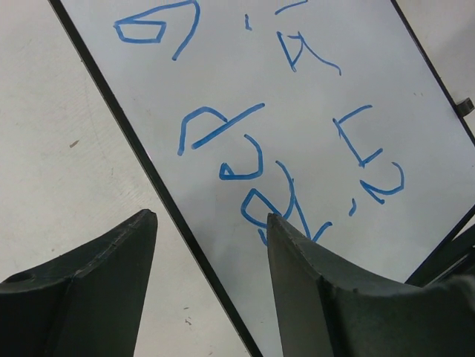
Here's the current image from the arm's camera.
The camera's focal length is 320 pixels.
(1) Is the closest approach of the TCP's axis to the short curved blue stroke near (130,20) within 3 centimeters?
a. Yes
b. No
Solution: b
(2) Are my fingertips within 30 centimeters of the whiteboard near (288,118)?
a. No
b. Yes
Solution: b
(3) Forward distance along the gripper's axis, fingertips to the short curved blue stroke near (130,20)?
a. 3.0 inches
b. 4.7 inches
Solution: b
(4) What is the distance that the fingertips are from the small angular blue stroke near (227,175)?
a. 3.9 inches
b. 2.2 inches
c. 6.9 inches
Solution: b
